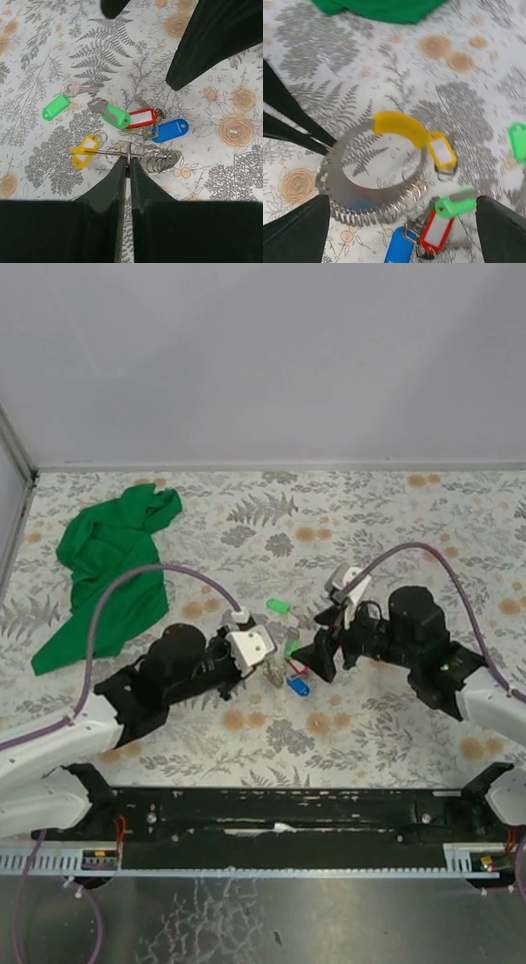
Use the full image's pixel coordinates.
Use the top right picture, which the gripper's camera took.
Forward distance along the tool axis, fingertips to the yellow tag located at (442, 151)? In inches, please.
5.2 in
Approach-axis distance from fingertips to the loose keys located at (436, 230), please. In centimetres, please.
5.5 cm
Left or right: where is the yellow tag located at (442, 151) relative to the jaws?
Right
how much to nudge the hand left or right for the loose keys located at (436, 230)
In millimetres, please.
Right: 32 mm
